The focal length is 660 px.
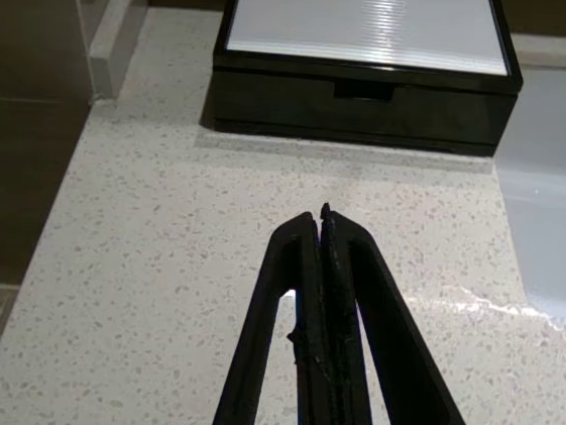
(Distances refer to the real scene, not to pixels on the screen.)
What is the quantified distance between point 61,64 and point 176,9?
16.8cm

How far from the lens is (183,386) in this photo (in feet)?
1.16

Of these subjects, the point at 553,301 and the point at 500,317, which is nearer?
the point at 500,317

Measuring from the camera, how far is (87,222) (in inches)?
17.14

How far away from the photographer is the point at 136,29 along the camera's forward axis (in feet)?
1.94

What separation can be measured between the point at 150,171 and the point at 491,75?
24.7cm

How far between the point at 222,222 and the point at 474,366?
185mm

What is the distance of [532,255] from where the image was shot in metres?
0.62

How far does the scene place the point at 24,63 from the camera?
50.3 centimetres

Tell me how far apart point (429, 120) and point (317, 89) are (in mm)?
85

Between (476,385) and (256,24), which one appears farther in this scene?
(256,24)

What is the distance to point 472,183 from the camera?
1.582 ft

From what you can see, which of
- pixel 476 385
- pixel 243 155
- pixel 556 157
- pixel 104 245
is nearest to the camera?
pixel 476 385

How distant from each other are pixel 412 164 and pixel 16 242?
406mm

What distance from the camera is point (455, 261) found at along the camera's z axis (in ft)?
1.41

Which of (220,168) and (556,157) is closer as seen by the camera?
(220,168)

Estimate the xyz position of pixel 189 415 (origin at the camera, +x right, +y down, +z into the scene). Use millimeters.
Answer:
(-50, 109, 344)

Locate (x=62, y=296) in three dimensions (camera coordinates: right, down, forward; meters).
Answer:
(-0.135, 0.051, 0.393)

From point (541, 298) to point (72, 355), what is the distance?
413 mm

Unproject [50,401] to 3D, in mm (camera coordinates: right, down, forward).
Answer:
(-126, 102, 344)

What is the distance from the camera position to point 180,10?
0.63 metres

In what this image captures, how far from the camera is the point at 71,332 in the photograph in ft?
1.23

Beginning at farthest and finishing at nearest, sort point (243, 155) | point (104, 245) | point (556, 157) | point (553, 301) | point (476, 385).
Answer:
point (556, 157), point (553, 301), point (243, 155), point (104, 245), point (476, 385)
